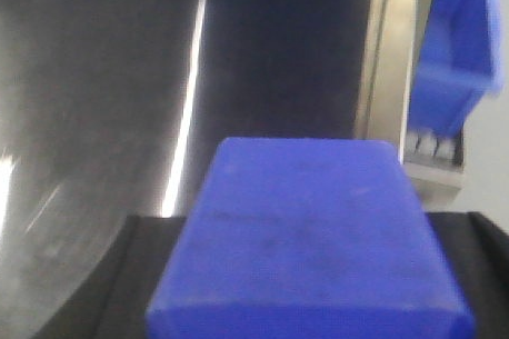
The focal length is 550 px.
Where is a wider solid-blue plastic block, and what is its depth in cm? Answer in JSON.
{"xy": [308, 276], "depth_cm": 7.6}
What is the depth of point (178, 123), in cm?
34.4
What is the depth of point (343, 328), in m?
0.07
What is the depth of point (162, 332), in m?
0.07
